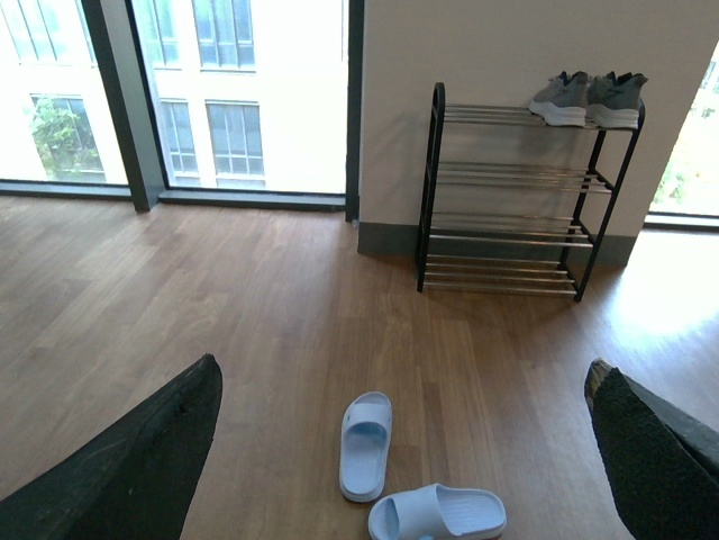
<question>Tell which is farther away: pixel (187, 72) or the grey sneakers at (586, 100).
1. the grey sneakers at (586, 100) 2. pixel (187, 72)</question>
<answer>2</answer>
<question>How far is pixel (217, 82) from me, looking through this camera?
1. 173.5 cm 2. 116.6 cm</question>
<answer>1</answer>
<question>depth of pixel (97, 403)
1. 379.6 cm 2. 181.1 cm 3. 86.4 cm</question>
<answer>3</answer>
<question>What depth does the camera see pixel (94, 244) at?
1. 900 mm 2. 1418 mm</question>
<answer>2</answer>
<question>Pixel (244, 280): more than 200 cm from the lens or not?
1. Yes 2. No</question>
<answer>2</answer>
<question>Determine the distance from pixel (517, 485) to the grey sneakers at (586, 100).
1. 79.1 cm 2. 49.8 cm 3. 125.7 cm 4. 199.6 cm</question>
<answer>1</answer>
